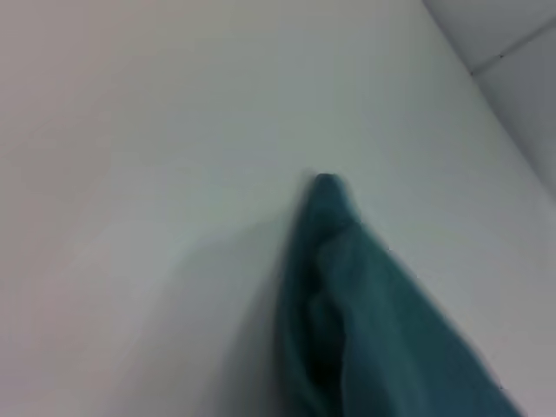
[request] Which sits further from the lens, the shirt near (347, 287) or point (552, 65)?
[reply] point (552, 65)
[request] Measure how far point (371, 291) and point (552, 65) are from each other. In mm, please. Just the number.
[reply] 707
[request] What distance is point (471, 72) from the camera at? In mm, please. Just the number.
[reply] 903
[request] Given 400mm, is point (300, 276) nearer the camera than that?
[reply] Yes.
[request] Estimate the camera's range to point (259, 251). In mm, please. Just the number.
[reply] 268
[request] How much distance separates the camera from point (418, 94)? In mm, please. Just the number.
[reply] 625
[request] Depth of point (385, 315) from the viewer? In mm, please. Just the number.
[reply] 318
[request] Need depth of point (371, 291) from the camera. In mm, please. Just the number.
[reply] 320
